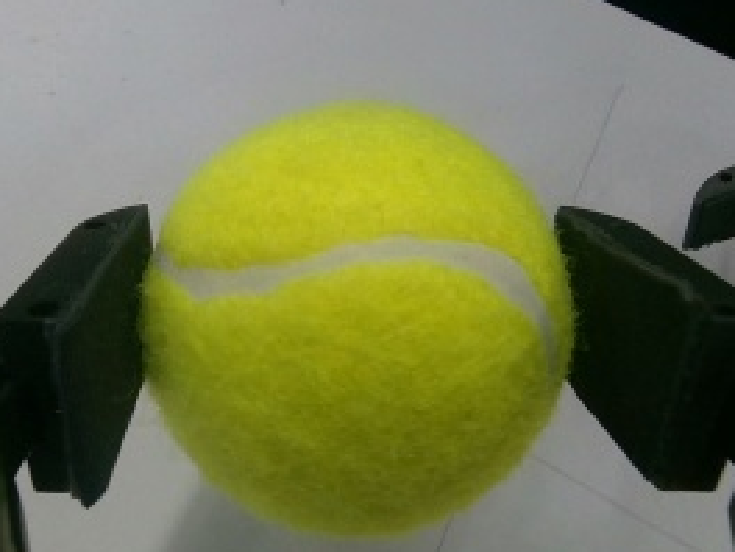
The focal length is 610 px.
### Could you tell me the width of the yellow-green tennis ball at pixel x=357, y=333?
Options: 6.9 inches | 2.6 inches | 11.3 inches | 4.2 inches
2.6 inches

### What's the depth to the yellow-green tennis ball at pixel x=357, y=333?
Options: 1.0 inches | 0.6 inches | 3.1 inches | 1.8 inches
3.1 inches

